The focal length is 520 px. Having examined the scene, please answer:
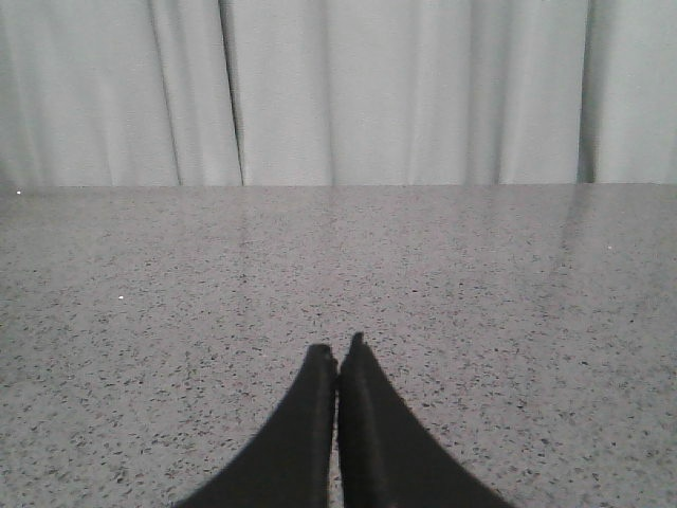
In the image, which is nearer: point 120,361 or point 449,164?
point 120,361

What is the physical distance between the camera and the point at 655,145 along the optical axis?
1.996 ft

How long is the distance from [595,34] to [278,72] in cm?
35.5

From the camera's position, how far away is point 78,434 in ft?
0.77

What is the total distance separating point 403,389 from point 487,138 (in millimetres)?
426

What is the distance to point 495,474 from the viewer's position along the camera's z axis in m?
0.21

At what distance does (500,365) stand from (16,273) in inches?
13.49

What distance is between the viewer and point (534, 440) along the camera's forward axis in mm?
231

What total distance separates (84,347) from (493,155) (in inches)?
19.13

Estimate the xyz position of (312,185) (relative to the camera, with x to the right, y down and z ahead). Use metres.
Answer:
(-0.031, -0.055, 0.610)

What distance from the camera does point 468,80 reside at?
22.77 inches

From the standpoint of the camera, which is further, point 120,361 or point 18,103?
point 18,103

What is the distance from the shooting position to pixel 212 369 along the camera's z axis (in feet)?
0.91

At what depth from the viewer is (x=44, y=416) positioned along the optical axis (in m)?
0.24

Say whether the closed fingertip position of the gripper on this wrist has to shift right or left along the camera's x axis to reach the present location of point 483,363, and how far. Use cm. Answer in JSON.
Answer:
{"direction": "right", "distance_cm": 7.9}

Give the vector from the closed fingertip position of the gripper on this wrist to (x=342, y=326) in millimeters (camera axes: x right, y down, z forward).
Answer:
(2, 24, 201)

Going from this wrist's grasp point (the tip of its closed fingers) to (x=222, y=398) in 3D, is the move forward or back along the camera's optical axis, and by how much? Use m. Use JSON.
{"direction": "forward", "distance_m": 0.139}

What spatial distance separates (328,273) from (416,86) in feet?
0.90

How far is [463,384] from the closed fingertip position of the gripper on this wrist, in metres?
0.17

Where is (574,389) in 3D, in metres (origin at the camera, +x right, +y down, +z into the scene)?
(0.118, 0.078, 0.263)

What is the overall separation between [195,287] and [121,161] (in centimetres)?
29.5

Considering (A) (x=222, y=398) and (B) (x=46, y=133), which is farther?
(B) (x=46, y=133)

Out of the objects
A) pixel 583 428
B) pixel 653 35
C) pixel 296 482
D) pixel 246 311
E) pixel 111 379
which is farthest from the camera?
pixel 653 35

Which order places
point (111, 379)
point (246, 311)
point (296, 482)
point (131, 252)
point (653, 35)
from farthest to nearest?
point (653, 35), point (131, 252), point (246, 311), point (111, 379), point (296, 482)

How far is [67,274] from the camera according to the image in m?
0.39

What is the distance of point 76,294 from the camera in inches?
13.97

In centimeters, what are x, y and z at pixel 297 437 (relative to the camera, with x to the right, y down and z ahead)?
(-0.6, 3.0, 7.7)
